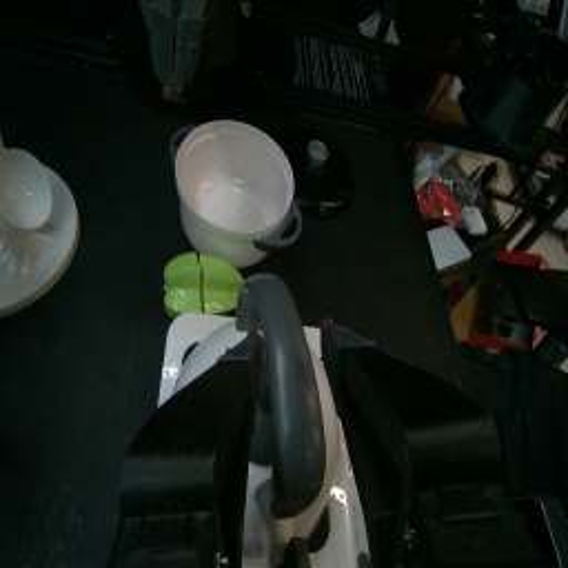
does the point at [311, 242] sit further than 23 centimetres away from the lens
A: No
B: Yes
B: Yes
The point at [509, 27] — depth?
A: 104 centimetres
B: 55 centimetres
B: 55 centimetres
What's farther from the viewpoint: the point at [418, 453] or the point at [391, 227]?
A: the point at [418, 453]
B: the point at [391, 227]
B: the point at [391, 227]
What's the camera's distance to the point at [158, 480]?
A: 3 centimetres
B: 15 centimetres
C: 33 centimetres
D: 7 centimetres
D: 7 centimetres
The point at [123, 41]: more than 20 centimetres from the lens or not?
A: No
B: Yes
B: Yes
